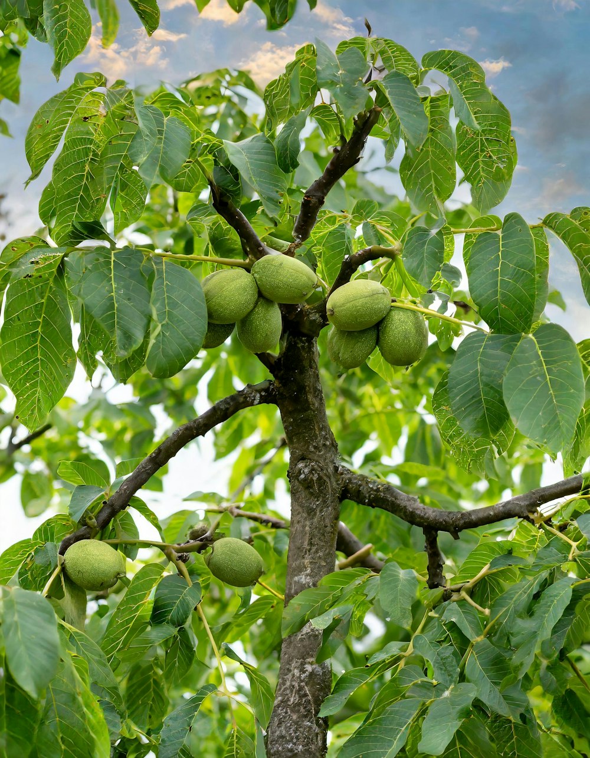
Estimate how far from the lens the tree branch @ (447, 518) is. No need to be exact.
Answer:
96 cm
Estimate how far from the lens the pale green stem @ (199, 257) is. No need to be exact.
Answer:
84 cm
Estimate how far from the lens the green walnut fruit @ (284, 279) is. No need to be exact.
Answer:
86 cm
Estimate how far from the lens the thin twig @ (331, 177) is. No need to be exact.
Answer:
93 cm
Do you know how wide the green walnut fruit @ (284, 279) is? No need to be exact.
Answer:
3 cm
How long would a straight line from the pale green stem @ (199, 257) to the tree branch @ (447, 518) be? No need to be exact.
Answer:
30 cm
